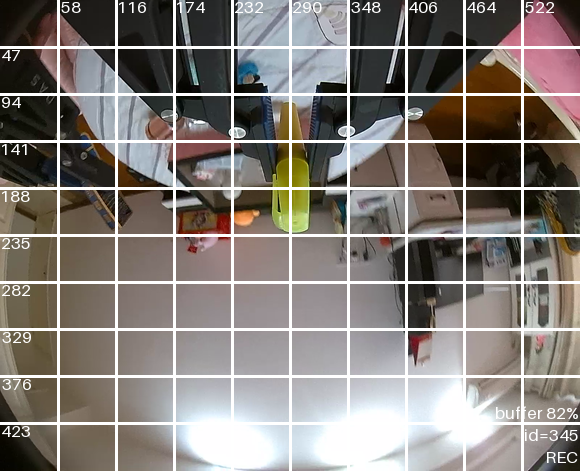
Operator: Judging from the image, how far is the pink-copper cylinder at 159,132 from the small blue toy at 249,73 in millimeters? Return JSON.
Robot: {"answer_mm": 157}
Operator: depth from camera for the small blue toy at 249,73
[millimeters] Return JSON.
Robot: {"answer_mm": 216}
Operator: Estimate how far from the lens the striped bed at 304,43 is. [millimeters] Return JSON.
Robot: {"answer_mm": 191}
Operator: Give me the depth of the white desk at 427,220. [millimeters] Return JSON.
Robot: {"answer_mm": 995}
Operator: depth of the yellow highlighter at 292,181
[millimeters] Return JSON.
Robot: {"answer_mm": 102}
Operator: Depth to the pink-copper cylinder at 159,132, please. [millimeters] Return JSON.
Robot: {"answer_mm": 260}
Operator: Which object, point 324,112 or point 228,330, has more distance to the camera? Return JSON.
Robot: {"answer": "point 228,330"}
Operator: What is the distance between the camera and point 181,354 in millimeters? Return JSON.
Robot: {"answer_mm": 1325}
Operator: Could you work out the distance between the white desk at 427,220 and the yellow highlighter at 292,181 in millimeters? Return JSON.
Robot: {"answer_mm": 1119}
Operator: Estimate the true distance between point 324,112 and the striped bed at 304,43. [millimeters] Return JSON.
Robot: {"answer_mm": 214}
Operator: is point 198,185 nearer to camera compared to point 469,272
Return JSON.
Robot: {"answer": true}
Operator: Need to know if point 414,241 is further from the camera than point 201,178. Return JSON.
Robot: {"answer": true}
